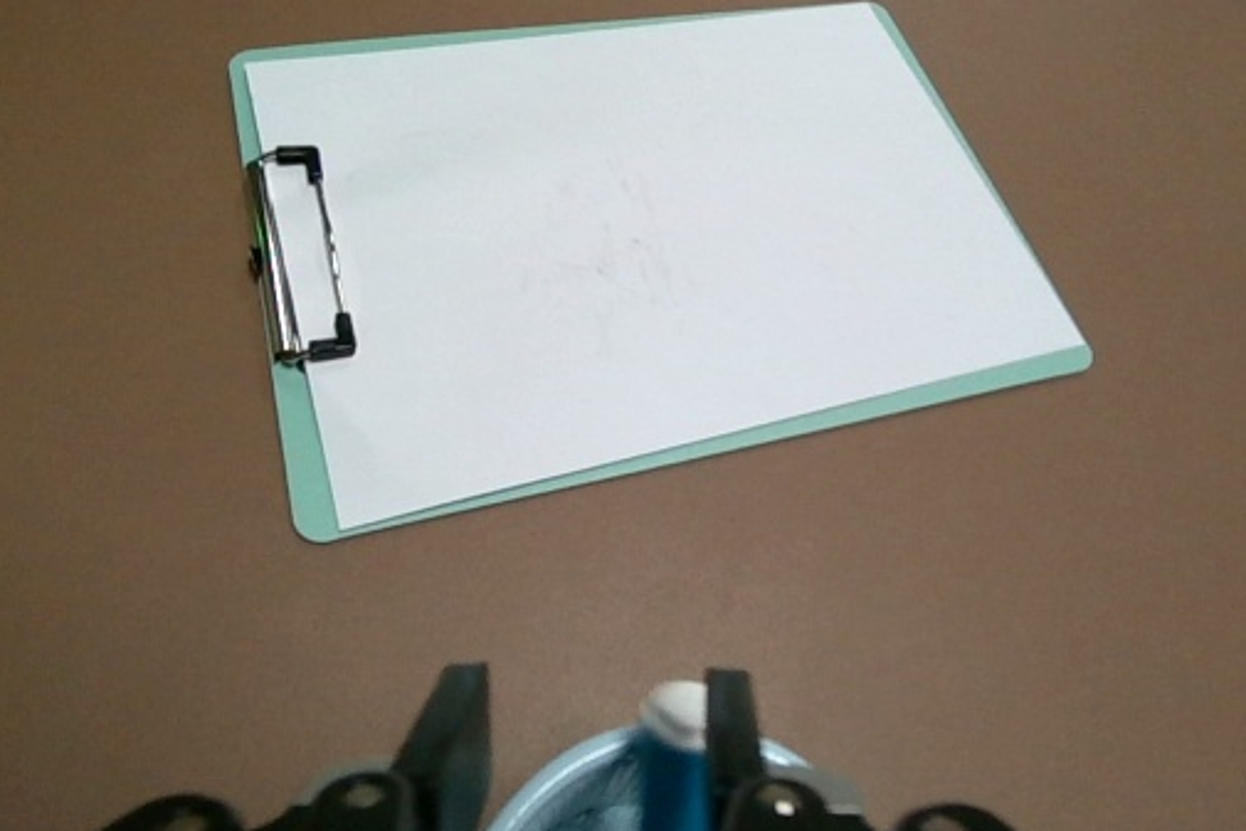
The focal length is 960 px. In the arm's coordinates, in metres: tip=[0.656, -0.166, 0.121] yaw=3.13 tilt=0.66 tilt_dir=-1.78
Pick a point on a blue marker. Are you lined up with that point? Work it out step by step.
Blue marker: pixel (677, 819)
Going straight down, the gripper lands at: (588, 752)
Gap right in the picture ≈ 0.017 m
Gap up in the picture ≈ -0.013 m
Picture right, in the arm's axes = (cos(yaw), sin(yaw)) = (cos(3.13), sin(3.13)) = (-1.000, 0.012)
Picture up, in the arm's axes = (-sin(yaw), cos(yaw)) = (-0.012, -1.000)
Move = gap right × picture right + gap up × picture up = 0.017 × (-1.000, 0.012) + (-0.013) × (-0.012, -1.000) = (-0.017, 0.013) m
Target = tip + move = (0.656, -0.166) + (-0.017, 0.013) = (0.639, -0.153) m
Distance to move = √((-0.017)² + 0.013²) = 0.021 m
Lined up (within 0.02 m)? 0.021 ≥ 0.02, so no
